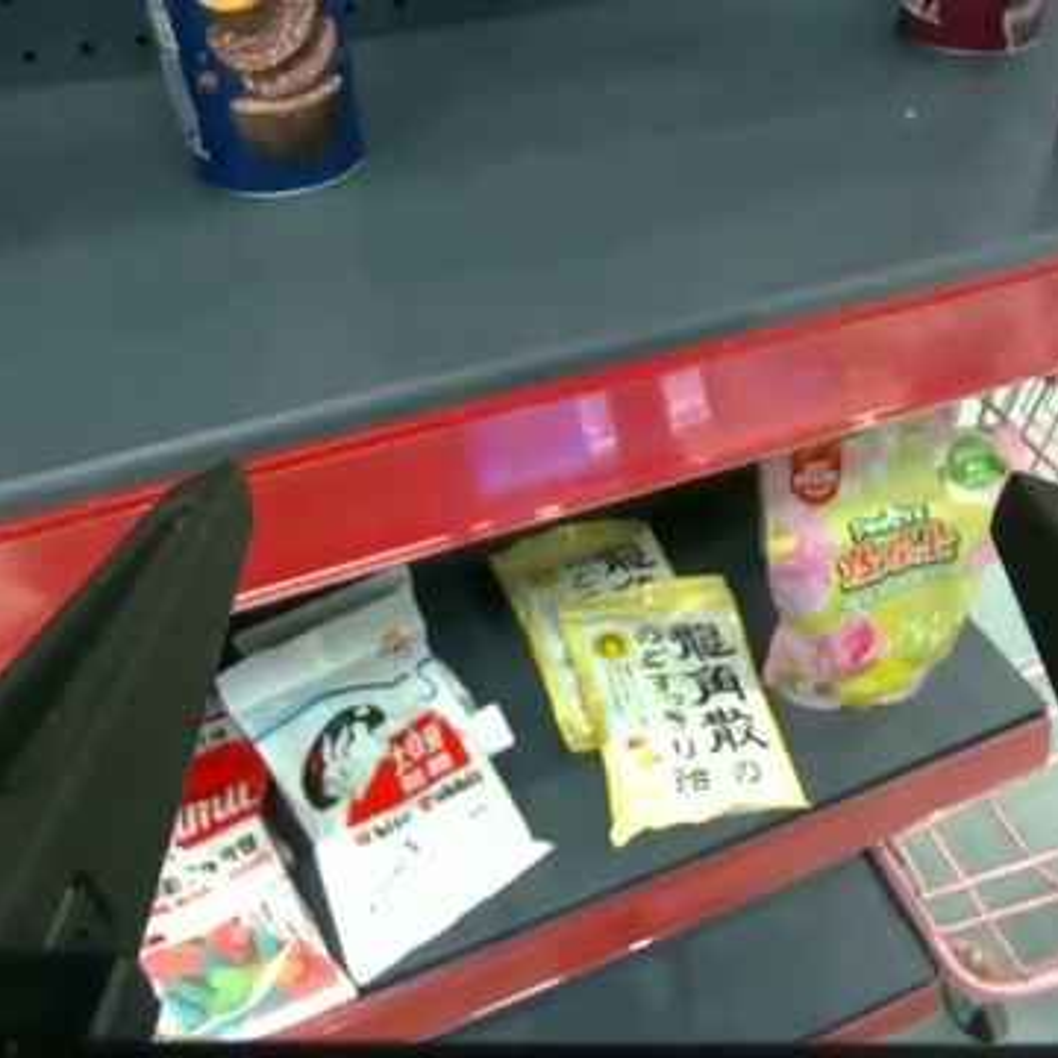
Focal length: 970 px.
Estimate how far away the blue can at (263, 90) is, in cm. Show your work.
Real size ≈ 6.6 cm
Edges: (174, 104), (352, 77)
Size in pixels = √((352 − 174)² + (104 − 77)²) = 180 px
Depth = focal length × real size / size in pixels = 970 × 6.6 / 180 = 35.6 cm
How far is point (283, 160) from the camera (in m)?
0.35
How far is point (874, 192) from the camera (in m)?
0.35
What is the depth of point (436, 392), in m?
0.28
